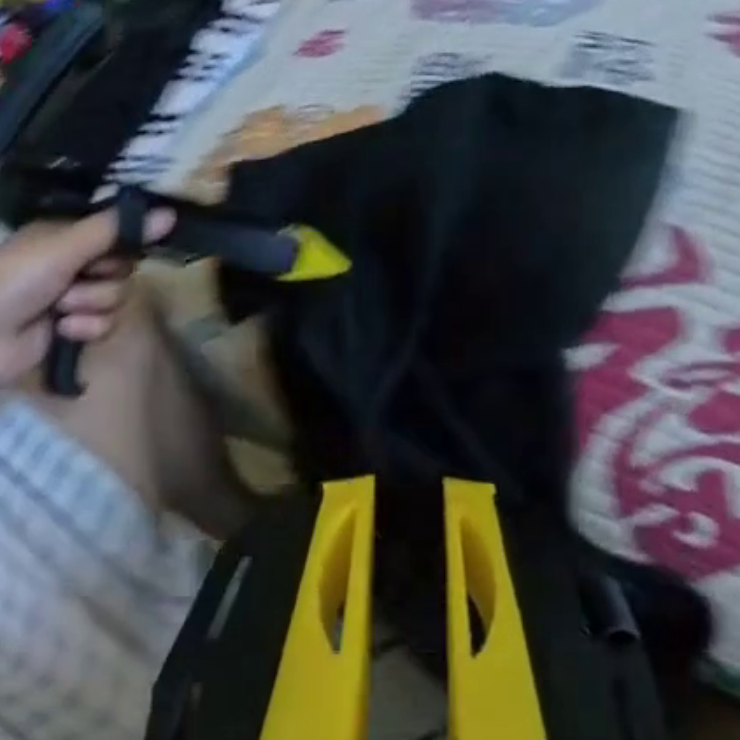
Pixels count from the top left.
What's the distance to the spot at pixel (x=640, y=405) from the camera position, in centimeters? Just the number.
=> 17.5
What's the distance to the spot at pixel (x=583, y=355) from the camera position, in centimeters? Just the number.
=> 19.0
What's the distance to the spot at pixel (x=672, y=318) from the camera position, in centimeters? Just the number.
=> 18.0
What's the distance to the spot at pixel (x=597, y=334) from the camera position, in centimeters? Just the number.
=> 19.1
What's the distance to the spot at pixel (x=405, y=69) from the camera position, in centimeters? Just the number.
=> 29.6
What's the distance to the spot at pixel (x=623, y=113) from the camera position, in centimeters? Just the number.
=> 21.9
